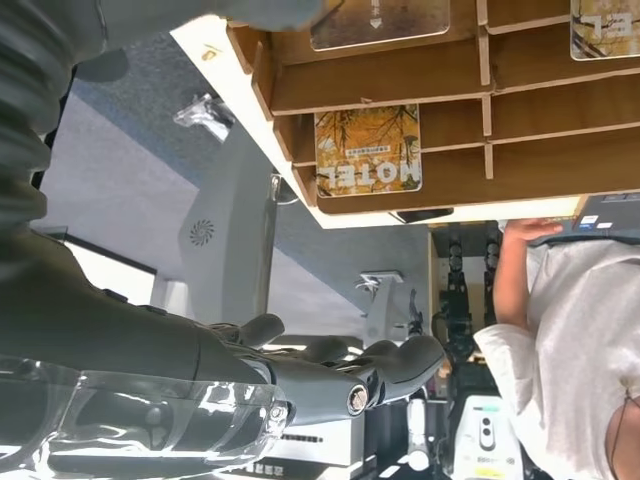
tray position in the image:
(x=593, y=161)
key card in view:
true
